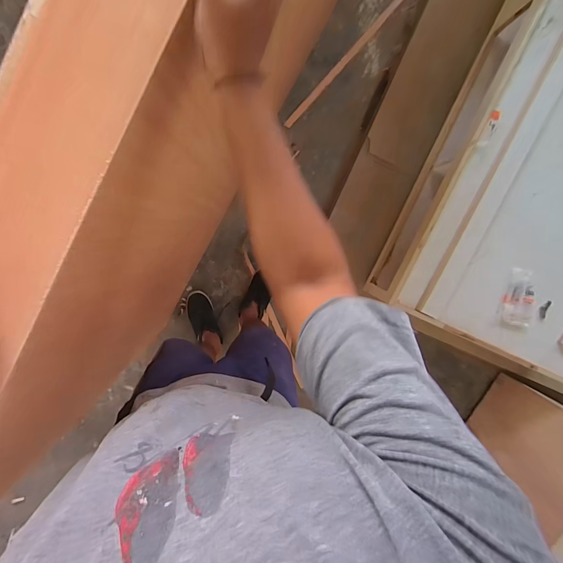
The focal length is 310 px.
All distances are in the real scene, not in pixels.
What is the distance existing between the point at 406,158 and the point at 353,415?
4.210 feet

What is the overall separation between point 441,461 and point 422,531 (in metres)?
0.04

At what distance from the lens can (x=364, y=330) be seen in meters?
0.27

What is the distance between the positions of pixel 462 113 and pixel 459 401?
52.01 inches

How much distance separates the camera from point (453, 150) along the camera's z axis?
1128 mm

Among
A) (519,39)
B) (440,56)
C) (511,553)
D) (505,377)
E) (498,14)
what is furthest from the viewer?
(505,377)

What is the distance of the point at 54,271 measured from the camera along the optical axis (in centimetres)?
30.3

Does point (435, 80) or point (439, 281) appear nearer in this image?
point (439, 281)

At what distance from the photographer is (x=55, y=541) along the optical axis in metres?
0.20

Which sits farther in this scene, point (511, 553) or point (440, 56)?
point (440, 56)

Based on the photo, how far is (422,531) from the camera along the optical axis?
16.9cm

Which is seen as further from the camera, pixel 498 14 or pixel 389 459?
pixel 498 14

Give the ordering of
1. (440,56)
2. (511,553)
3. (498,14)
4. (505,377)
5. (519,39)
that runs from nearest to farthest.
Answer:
(511,553)
(519,39)
(498,14)
(440,56)
(505,377)

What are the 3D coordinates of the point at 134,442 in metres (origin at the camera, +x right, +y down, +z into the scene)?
(-0.141, 0.155, 0.298)

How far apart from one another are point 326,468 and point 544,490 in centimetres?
167.1

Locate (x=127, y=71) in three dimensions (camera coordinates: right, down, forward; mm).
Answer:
(-138, -188, 279)

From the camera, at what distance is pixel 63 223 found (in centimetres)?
29.4

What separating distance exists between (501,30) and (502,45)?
0.193 feet

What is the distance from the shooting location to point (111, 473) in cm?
26.1

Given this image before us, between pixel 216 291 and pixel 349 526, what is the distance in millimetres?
1193

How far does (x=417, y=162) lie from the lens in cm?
123.9

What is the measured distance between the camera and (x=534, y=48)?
3.063 feet

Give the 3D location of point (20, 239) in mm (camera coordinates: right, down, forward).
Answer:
(-249, -40, 297)
